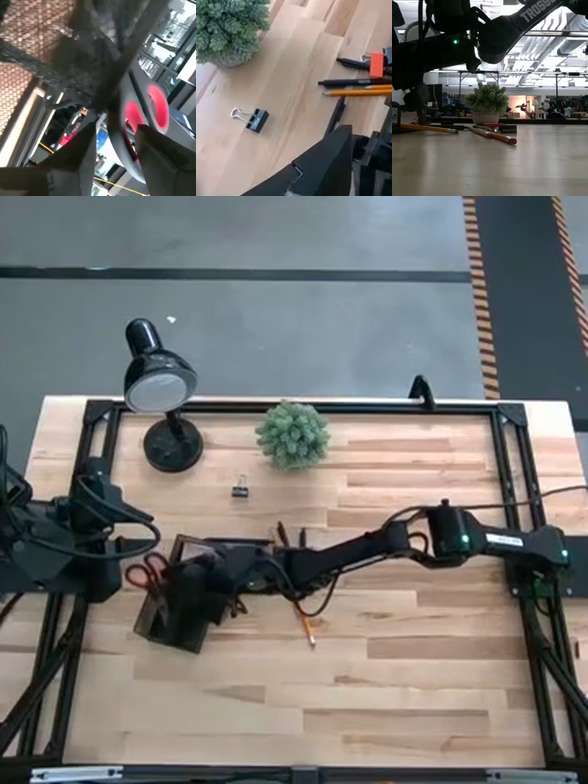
Give me the depth of the spot at (264, 34). No need to be exact. 563mm
Give me the depth of the orange-black marker near (378, 64). No need to be exact. 469mm
Give me the depth of the spot at (277, 164). No need to be exact. 456mm
Give me the depth of the spot at (276, 86). No need to be exact. 511mm
Give me the depth of the spot at (372, 29). No need to be exact. 519mm
Give me the depth of the spot at (300, 184). No need to be exact. 68mm
distance the orange-black marker near (378, 64) and the spot at (264, 34)
No need to be exact. 211mm
